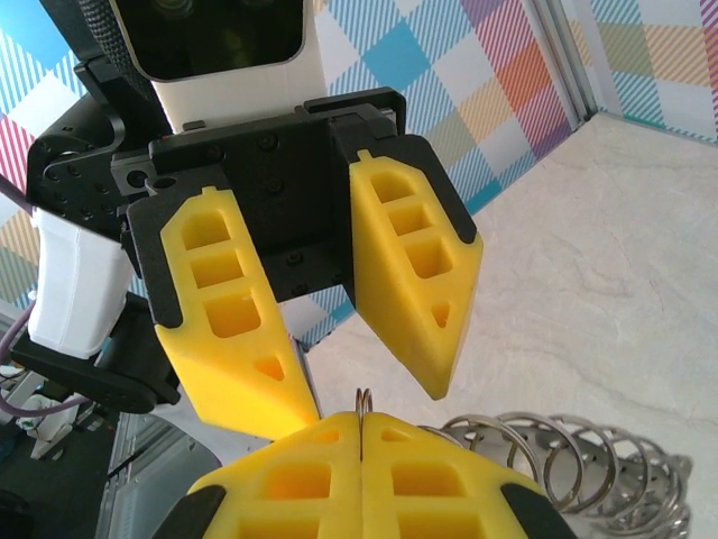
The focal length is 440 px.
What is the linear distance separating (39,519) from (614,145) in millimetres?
3373

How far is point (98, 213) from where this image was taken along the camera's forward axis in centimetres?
24.3

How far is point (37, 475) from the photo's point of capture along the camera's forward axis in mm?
2931

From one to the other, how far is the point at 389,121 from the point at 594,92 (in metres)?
0.831

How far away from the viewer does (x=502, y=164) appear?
2.828 ft

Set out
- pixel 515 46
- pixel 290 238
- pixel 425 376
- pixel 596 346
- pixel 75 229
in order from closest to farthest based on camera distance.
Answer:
pixel 425 376 < pixel 290 238 < pixel 75 229 < pixel 596 346 < pixel 515 46

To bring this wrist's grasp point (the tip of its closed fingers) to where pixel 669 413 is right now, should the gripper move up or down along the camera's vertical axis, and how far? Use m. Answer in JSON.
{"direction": "down", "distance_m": 0.113}

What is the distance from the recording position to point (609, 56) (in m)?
0.693

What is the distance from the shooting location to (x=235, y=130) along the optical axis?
130mm

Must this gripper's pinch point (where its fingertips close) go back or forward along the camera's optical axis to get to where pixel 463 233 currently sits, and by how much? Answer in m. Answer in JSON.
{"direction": "forward", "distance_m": 0.024}

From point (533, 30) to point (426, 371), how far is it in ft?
2.698

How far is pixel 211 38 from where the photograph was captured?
116mm

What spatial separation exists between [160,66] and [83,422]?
4.821ft

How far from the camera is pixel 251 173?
0.137m

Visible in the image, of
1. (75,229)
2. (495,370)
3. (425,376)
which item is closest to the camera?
(425,376)

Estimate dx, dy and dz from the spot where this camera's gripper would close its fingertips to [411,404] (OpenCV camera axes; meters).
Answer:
(0.083, 0.162, 0.557)

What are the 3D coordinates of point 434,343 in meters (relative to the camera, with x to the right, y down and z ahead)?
(0.019, 0.016, 0.101)

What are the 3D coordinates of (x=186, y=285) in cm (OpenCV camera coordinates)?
(-3.8, 0.3, 10.0)

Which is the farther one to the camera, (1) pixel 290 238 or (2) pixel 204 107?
(1) pixel 290 238

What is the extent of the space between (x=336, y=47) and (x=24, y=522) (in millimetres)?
3204

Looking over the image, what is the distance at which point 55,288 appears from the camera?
1.025ft

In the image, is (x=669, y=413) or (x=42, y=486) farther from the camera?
(x=42, y=486)

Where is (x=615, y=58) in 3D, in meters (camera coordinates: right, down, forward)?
(0.411, -0.333, 0.685)

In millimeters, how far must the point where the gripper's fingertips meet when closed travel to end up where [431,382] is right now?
23

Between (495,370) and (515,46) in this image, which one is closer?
(495,370)

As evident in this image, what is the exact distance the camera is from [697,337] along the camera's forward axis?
18.80 inches

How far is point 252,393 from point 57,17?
0.592 feet
